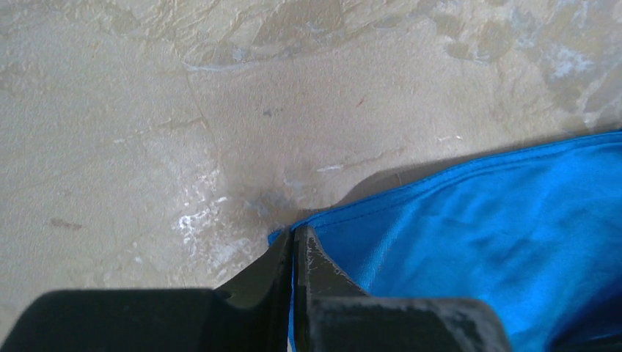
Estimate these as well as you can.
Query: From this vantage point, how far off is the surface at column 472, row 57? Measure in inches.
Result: Roughly 5.9 in from the viewpoint.
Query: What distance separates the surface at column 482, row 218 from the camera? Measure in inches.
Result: Estimated at 6.7 in.
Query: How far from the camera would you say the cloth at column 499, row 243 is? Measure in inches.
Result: About 6.9 in from the camera.
